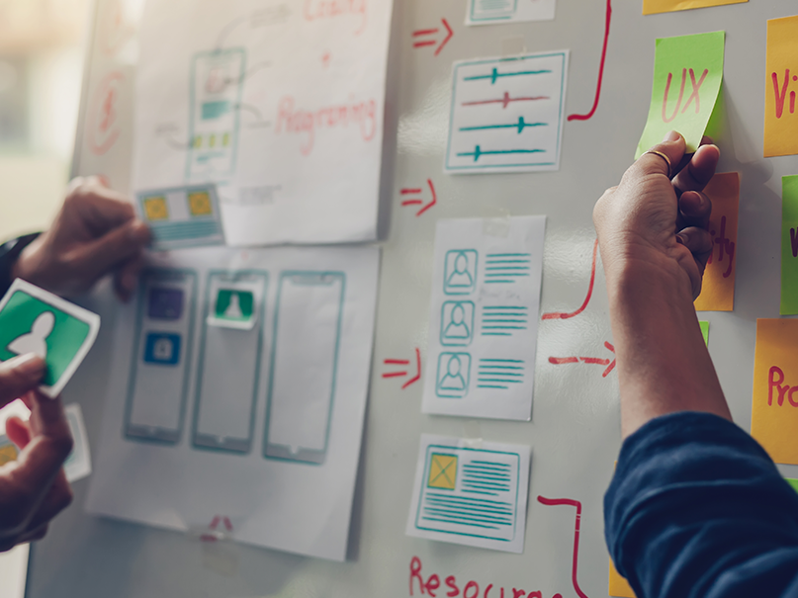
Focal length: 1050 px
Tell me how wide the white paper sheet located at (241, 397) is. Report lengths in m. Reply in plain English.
It's about 0.196 m across.
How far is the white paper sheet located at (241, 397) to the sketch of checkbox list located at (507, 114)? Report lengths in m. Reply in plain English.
About 0.245 m, straight-line.
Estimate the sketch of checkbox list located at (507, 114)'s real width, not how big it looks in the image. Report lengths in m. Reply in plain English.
Maybe 0.081 m.
